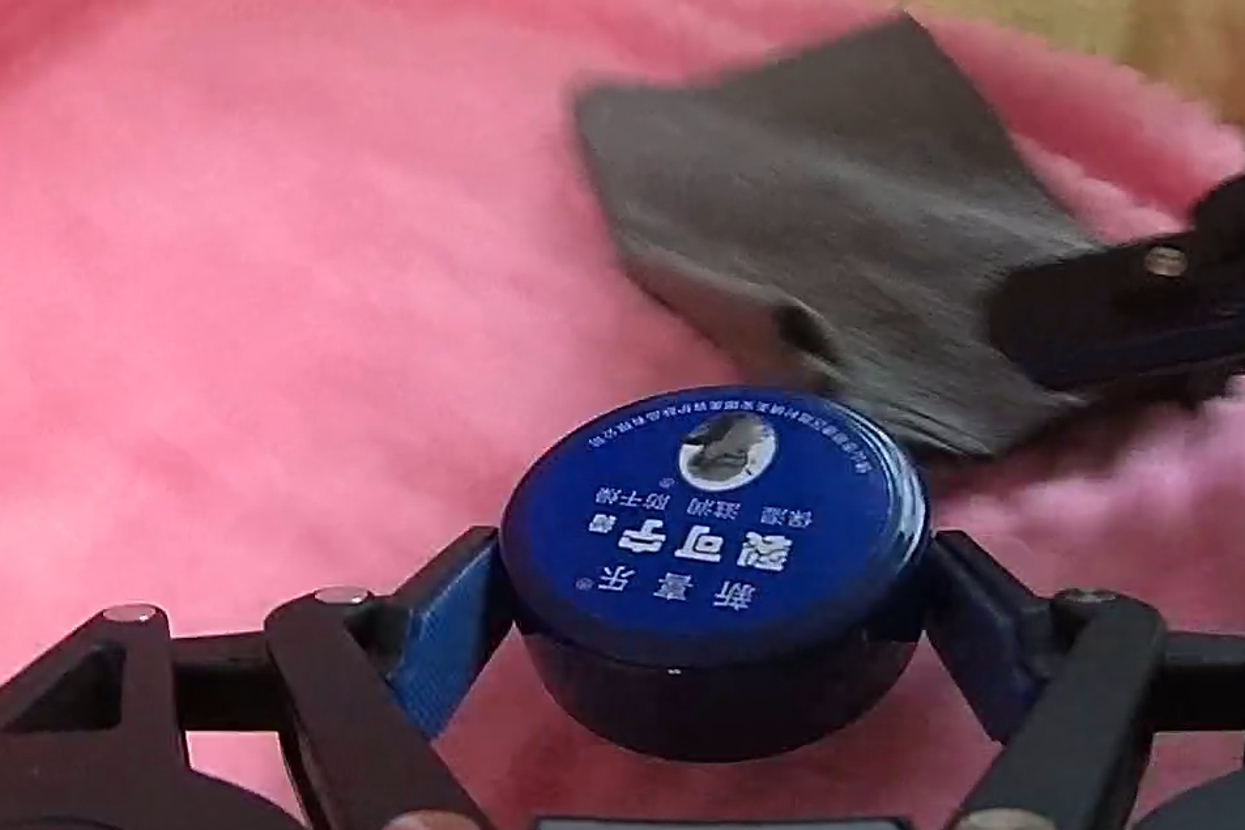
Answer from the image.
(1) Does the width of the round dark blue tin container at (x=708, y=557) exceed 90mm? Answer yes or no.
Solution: No
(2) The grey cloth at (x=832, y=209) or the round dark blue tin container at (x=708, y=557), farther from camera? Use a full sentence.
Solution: Between the grey cloth at (x=832, y=209) and the round dark blue tin container at (x=708, y=557), the more distant from the lens is the grey cloth.
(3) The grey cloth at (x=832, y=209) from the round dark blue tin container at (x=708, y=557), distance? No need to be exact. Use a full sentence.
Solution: Taking depth into account, the grey cloth at (x=832, y=209) and the round dark blue tin container at (x=708, y=557) are 6in apart.
